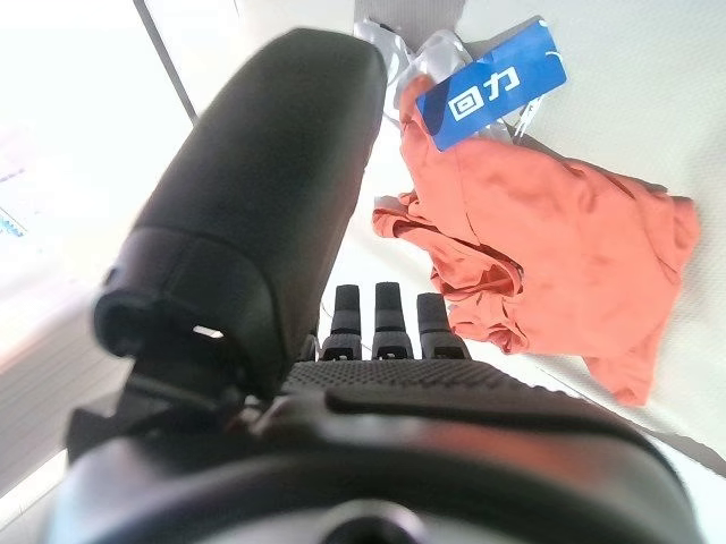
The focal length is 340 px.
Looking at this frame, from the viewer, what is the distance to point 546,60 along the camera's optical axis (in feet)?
0.89

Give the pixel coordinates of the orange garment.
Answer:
(545,238)

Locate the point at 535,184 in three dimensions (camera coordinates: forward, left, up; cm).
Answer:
(31.5, -18.2, 7.8)

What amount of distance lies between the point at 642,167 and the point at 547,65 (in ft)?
0.36

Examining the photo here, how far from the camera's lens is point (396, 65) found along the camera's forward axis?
0.37 m

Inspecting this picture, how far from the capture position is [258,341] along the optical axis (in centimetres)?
5.2

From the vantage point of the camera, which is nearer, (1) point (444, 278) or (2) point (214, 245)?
(2) point (214, 245)

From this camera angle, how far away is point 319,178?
0.207 feet

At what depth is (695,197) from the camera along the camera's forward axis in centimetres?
25.1

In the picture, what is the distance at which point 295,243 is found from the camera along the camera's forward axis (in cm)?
5.8

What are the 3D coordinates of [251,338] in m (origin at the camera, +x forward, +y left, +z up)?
(0.051, 0.012, -0.010)

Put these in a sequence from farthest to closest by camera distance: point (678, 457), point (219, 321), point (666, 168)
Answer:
1. point (678, 457)
2. point (666, 168)
3. point (219, 321)

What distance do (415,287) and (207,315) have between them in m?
0.60

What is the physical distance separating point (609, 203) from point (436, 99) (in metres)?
0.17

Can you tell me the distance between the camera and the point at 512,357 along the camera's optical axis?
50.6 cm

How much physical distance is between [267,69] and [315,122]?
0.02m

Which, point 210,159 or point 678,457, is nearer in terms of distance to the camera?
point 210,159

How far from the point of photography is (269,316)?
0.05m
